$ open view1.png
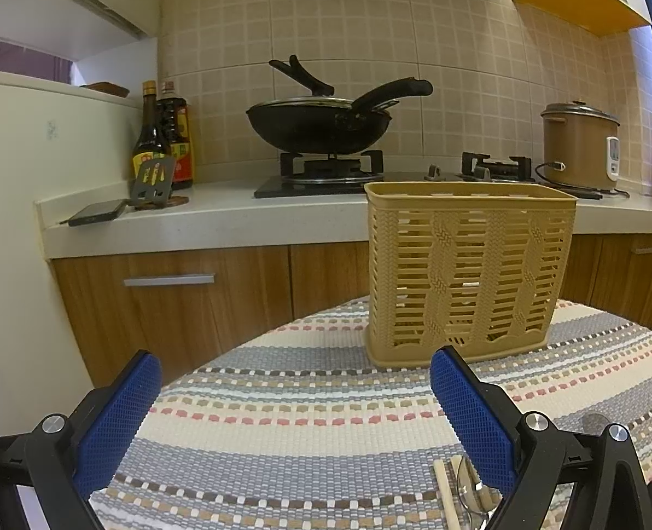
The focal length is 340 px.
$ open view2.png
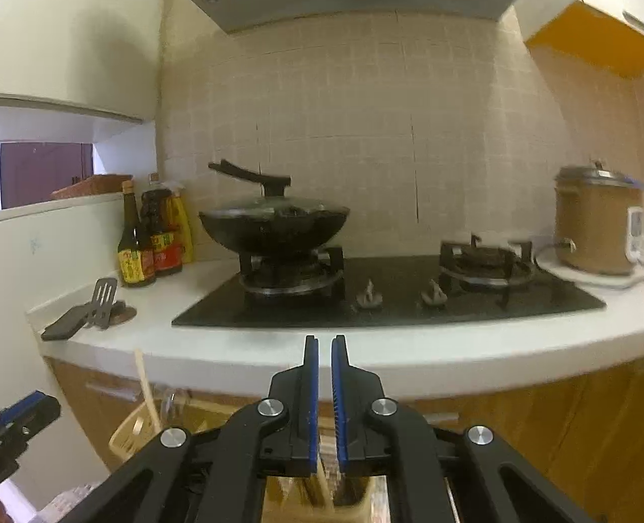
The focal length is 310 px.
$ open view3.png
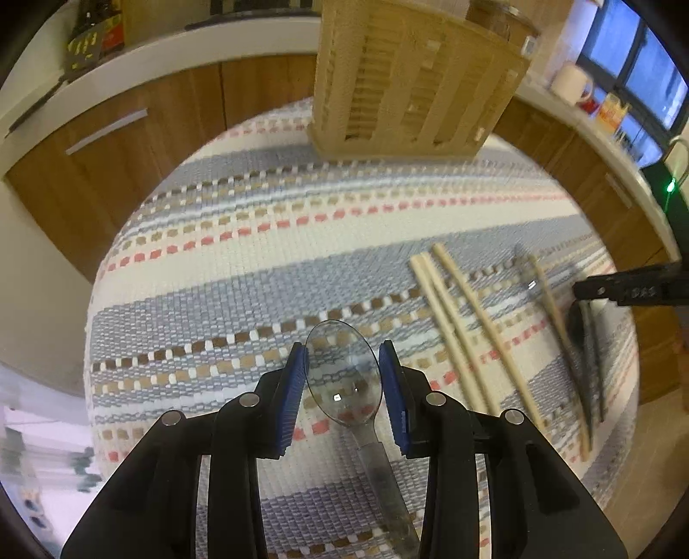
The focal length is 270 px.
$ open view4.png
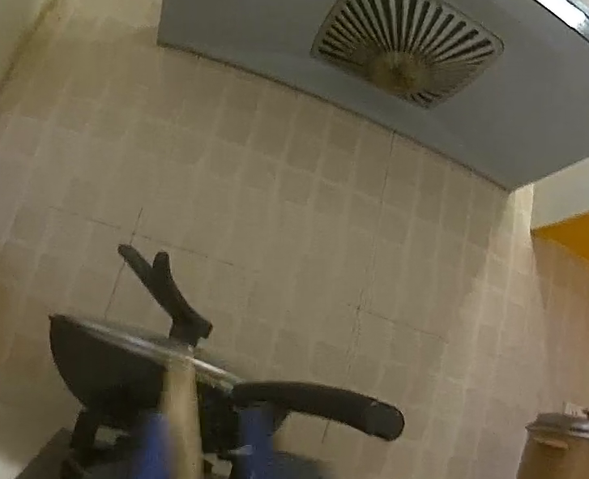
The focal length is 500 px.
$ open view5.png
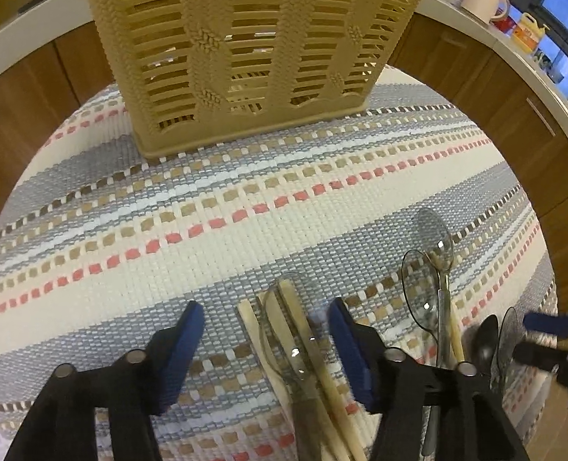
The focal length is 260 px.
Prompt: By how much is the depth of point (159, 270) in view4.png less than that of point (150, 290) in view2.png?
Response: 6.3 inches.

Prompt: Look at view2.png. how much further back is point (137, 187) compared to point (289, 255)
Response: Approx. 6.4 inches.

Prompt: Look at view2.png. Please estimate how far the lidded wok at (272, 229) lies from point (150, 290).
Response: Approx. 15.1 inches.

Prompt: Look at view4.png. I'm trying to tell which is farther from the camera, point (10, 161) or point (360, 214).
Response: Point (360, 214).

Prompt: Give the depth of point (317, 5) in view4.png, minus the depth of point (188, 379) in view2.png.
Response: 18.1 inches.

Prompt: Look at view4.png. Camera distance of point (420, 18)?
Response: Approx. 30.6 inches.

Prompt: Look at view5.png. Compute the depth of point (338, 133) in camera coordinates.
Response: Approx. 7.3 inches.

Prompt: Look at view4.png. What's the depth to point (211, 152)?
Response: Approx. 36.6 inches.

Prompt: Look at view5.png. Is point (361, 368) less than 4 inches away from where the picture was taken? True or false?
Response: True.

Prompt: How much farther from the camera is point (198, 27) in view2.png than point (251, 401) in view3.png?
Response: 27.5 inches.

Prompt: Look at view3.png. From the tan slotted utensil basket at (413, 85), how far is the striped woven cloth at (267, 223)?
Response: Approx. 5.9 inches.

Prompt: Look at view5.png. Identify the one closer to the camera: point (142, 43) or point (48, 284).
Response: Point (142, 43).

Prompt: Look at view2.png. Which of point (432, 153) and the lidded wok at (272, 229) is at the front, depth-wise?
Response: The lidded wok at (272, 229).

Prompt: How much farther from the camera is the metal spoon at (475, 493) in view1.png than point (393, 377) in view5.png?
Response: 3.3 inches.

